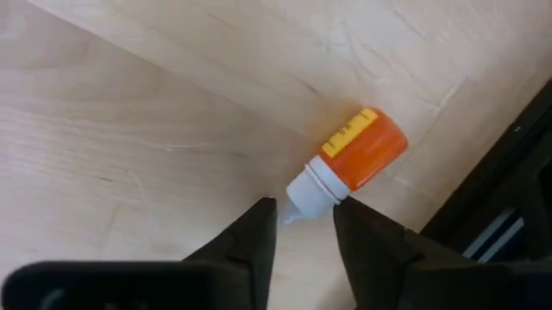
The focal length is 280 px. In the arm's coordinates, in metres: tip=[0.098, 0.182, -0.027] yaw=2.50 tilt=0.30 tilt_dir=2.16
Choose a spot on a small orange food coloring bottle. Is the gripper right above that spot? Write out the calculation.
Small orange food coloring bottle: at (349, 164)
Spot straight below the gripper: (303, 203)
Offset right in the picture ≈ 0.006 m
Offset up in the picture ≈ 0.027 m
Picture right, in the arm's axes = (cos(yaw), sin(yaw)) = (cos(2.50), sin(2.50)) = (-0.801, 0.598)
Picture up, in the arm's axes = (-sin(yaw), cos(yaw)) = (-0.598, -0.801)
Move = offset right × picture right + offset up × picture up = 0.006 × (-0.801, 0.598) + 0.027 × (-0.598, -0.801) = (-0.021, -0.018) m
Goal = tip + move = (0.098, 0.182) + (-0.021, -0.018) = (0.077, 0.164) m
Distance to move = √((-0.021)² + (-0.018)²) = 0.028 m
Lined up (within 0.02 m)? 0.028 ≥ 0.02, so no
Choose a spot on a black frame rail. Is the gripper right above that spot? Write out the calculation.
Black frame rail: at (509, 198)
Spot straight below the gripper: (303, 203)
Offset right in the picture ≈ 0.075 m
Offset up in the picture ≈ 0.005 m
Picture right, in the arm's axes = (cos(yaw), sin(yaw)) = (cos(2.50), sin(2.50)) = (-0.801, 0.598)
Picture up, in the arm's axes = (-sin(yaw), cos(yaw)) = (-0.598, -0.801)
Move = offset right × picture right + offset up × picture up = 0.075 × (-0.801, 0.598) + 0.005 × (-0.598, -0.801) = (-0.063, 0.041) m
Goal = tip + move = (0.098, 0.182) + (-0.063, 0.041) = (0.035, 0.223) m
Distance to move = √((-0.063)² + 0.041²) = 0.075 m
Lined up (within 0.02 m)? 0.075 ≥ 0.02, so no
